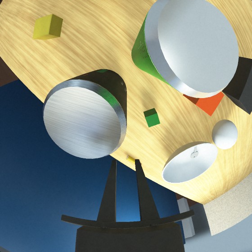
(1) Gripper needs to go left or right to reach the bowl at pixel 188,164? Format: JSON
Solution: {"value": "right"}
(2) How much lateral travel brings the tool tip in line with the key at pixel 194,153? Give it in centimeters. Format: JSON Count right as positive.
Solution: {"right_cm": 18.0}
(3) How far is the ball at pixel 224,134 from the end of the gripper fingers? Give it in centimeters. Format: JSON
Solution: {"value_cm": 20.1}
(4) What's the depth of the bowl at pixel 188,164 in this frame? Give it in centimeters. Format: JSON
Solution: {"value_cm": 26.8}
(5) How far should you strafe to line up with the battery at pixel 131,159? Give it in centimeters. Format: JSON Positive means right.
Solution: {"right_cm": 1.5}
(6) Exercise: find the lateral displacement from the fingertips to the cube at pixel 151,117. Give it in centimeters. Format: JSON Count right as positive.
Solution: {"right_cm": 4.4}
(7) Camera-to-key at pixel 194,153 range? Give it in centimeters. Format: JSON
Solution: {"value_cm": 24.2}
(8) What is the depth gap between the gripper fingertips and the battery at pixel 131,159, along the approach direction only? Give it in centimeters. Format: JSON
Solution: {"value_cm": 8.1}
